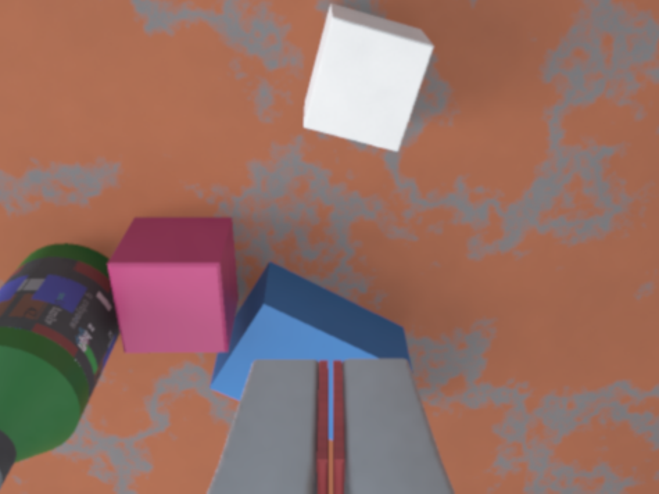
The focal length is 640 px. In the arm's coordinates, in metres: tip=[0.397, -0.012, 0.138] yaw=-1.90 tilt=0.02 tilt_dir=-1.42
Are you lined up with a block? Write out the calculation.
Block: at (365, 78)
Where the gripper would land: (322, 86)
Error right in the picture: about 0.017 m
Error up in the picture: about 0.004 m
Picture right, in the arm's axes = (cos(yaw), sin(yaw)) = (cos(-1.90), sin(-1.90)) = (-0.323, -0.946)
Picture up, in the arm's axes = (-sin(yaw), cos(yaw)) = (0.946, -0.323)
Move = error right * picture right + error up * picture up = 0.017 * (-0.323, -0.946) + 0.004 * (0.946, -0.323) = (-0.002, -0.017) m
New position = tip + move = (0.397, -0.012) + (-0.002, -0.017) = (0.395, -0.029) m
Distance to move = sqrt((-0.002)^2 + (-0.017)^2) = 0.017 m
Lined up (within 0.02 m)? 0.017 < 0.02, so yes
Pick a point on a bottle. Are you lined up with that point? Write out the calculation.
Bottle: at (21, 369)
Where the gripper would land: (322, 86)
Error right in the picture: about -0.124 m
Error up in the picture: about -0.101 m
Picture right, in the arm's axes = (cos(yaw), sin(yaw)) = (cos(-1.90), sin(-1.90)) = (-0.323, -0.946)
Picture up, in the arm's axes = (-sin(yaw), cos(yaw)) = (0.946, -0.323)
Move = error right * picture right + error up * picture up = -0.124 * (-0.323, -0.946) + (-0.101) * (0.946, -0.323) = (-0.055, 0.150) m
New position = tip + move = (0.397, -0.012) + (-0.055, 0.150) = (0.342, 0.138) m
Distance to move = sqrt((-0.055)^2 + 0.150^2) = 0.160 m
Lined up (within 0.02 m)? 0.160 >= 0.02, so no
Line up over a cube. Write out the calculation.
Cube: at (175, 285)
Where the gripper would land: (322, 86)
Error right in the picture: about -0.068 m
Error up in the picture: about -0.088 m
Picture right, in the arm's axes = (cos(yaw), sin(yaw)) = (cos(-1.90), sin(-1.90)) = (-0.323, -0.946)
Picture up, in the arm's axes = (-sin(yaw), cos(yaw)) = (0.946, -0.323)
Move = error right * picture right + error up * picture up = -0.068 * (-0.323, -0.946) + (-0.088) * (0.946, -0.323) = (-0.061, 0.093) m
New position = tip + move = (0.397, -0.012) + (-0.061, 0.093) = (0.336, 0.081) m
Distance to move = sqrt((-0.061)^2 + 0.093^2) = 0.111 m
Lined up already (within 0.02 m)? 0.111 >= 0.02, so no
